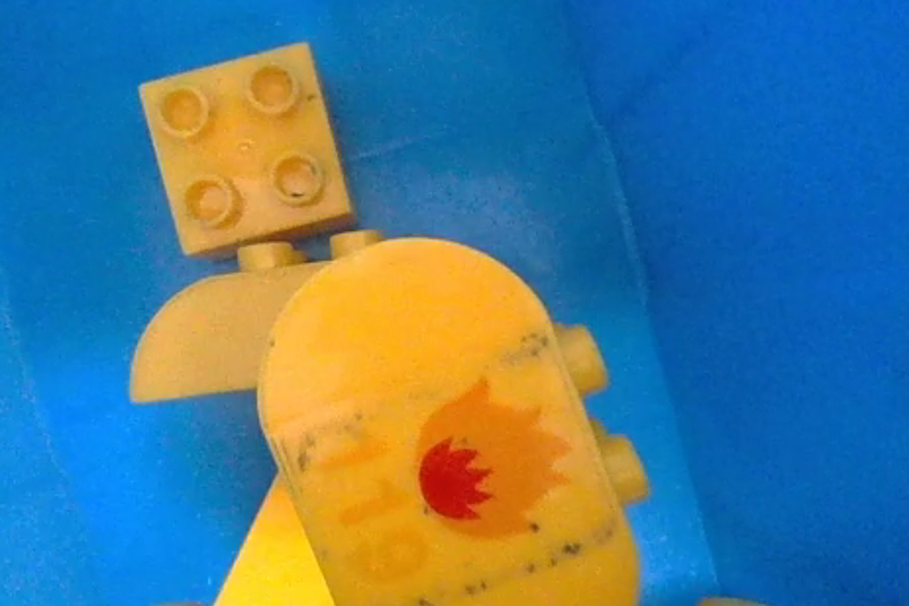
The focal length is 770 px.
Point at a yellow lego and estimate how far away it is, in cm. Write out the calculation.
Position in the image: (242, 150)
Edges: (162, 176), (333, 131)
Size in pixels = √((333 − 162)² + (176 − 131)²) = 177 px
Real size ≈ 3.1 cm
Depth = focal length × real size / size in pixels = 770 × 3.1 / 177 = 13.5 cm
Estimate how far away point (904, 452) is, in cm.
8.4
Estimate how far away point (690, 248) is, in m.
0.127
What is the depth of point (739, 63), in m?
0.096
